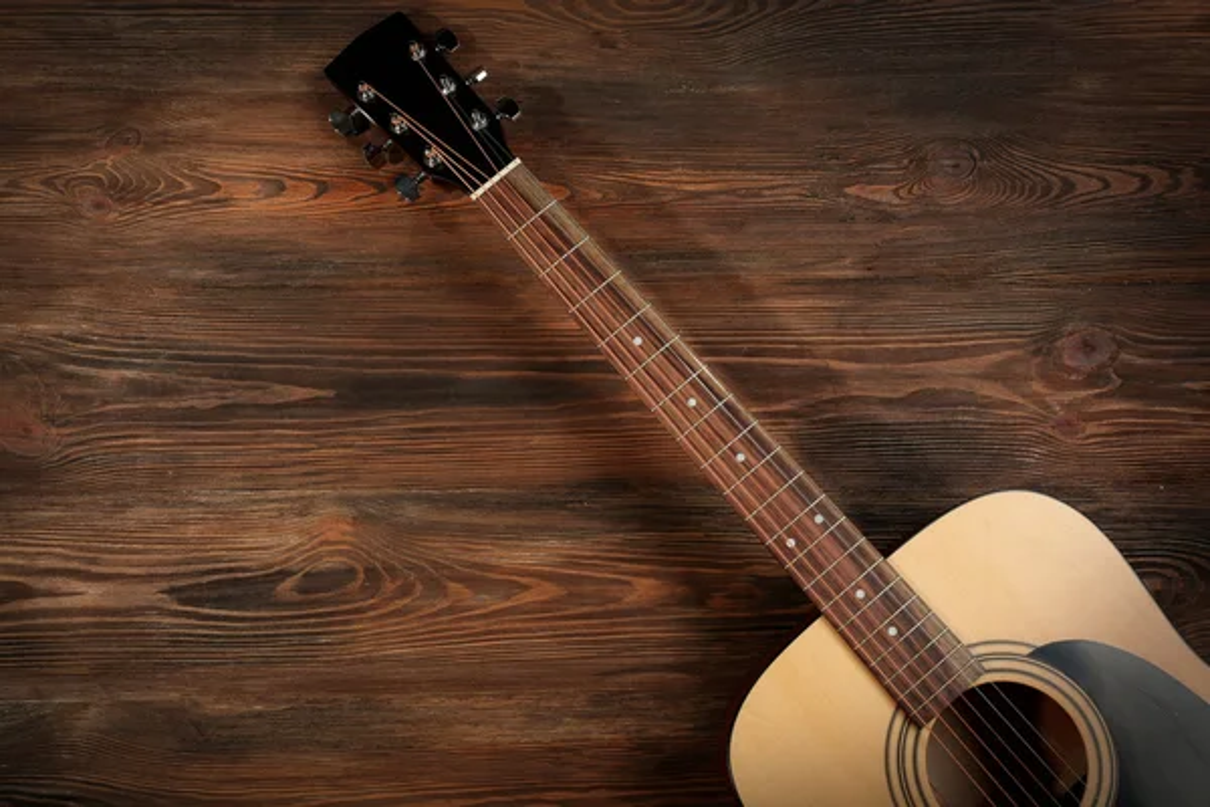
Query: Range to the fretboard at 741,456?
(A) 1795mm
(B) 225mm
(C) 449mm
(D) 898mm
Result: D
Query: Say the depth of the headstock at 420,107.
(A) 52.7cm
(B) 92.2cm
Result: B
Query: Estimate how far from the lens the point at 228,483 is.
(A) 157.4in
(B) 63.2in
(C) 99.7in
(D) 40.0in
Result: D
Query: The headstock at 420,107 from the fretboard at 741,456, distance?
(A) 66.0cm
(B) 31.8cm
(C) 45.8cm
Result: B
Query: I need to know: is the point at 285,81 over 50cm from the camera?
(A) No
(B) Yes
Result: B
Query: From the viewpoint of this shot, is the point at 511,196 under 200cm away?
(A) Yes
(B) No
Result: A
